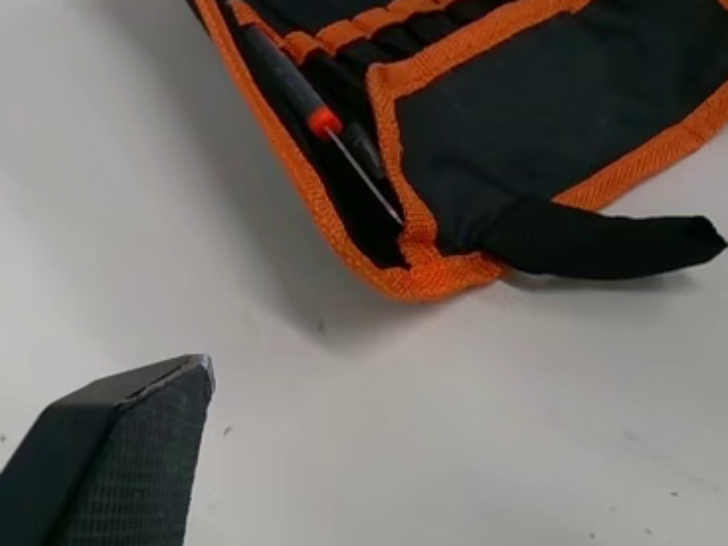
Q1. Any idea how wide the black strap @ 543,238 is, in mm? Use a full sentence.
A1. The width across the black strap @ 543,238 works out to 16 mm.

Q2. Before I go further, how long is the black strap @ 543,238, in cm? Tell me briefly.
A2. Physically, the black strap @ 543,238 is about 5.7 cm in length.

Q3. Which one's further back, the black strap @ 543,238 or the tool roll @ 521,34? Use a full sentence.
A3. Measured from the camera, the farther of the black strap @ 543,238 and the tool roll @ 521,34 is the tool roll.

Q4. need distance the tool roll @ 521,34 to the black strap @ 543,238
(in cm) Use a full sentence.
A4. The distance of the tool roll @ 521,34 from the black strap @ 543,238 is about 7.9 cm.

